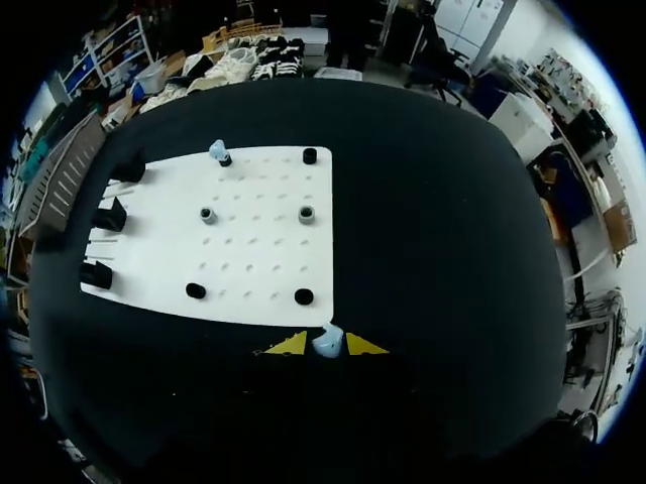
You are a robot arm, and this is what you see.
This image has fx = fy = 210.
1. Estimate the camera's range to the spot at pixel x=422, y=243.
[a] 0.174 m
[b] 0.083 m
a
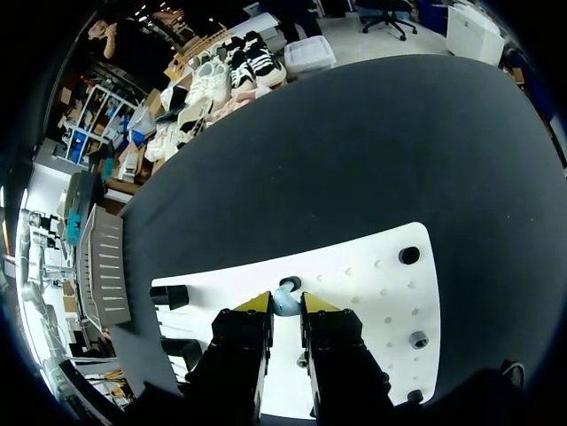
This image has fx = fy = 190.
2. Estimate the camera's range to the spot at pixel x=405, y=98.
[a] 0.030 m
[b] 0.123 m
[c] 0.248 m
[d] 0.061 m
b
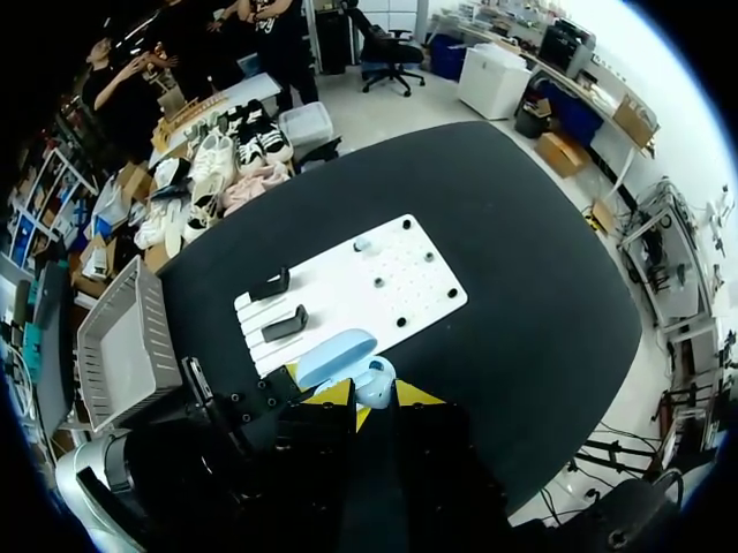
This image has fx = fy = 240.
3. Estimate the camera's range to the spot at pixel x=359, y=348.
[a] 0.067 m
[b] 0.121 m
b
